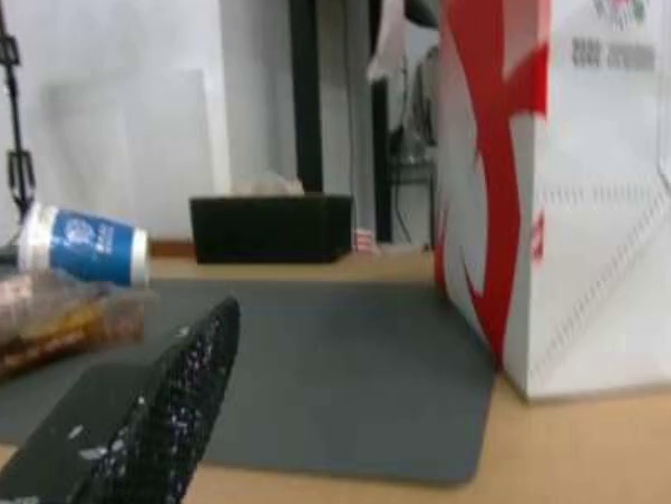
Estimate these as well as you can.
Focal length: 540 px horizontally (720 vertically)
[request] Could you estimate how much farther the spot at pixel x=91, y=144 is from the camera than the spot at pixel x=329, y=435?
[reply] 73.0 cm
[request] Compute the depth of the spot at pixel x=480, y=77 in camera coordinates.
[reply] 37.8 cm
[request] Quick one: depth of the spot at pixel x=658, y=369?
[reply] 33.1 cm
[request] Identify the one closer to the camera: the takeout bag at x=658, y=144 or the spot at pixel x=22, y=70.
[reply] the takeout bag at x=658, y=144
[request] what is distance of the spot at pixel x=328, y=0 to the camera
[reply] 114.2 cm
[request] What's the depth to the spot at pixel x=507, y=312?
[reply] 35.4 cm
[request] Estimate, in the real 3D scene, the distance from the spot at pixel x=480, y=77 to the takeout bag at x=658, y=144.
[reply] 12.3 cm
